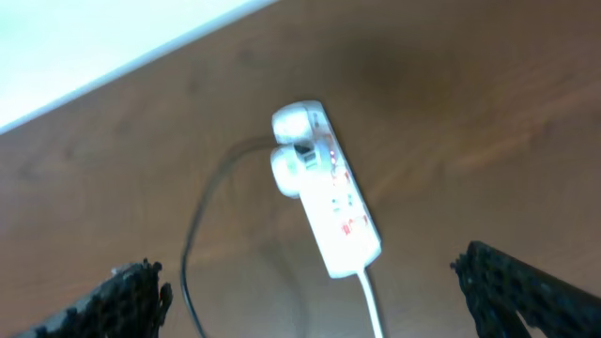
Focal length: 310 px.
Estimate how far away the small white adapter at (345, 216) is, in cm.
36.2
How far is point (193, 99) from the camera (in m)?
0.47
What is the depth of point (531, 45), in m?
0.38
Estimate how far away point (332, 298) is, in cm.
35.8
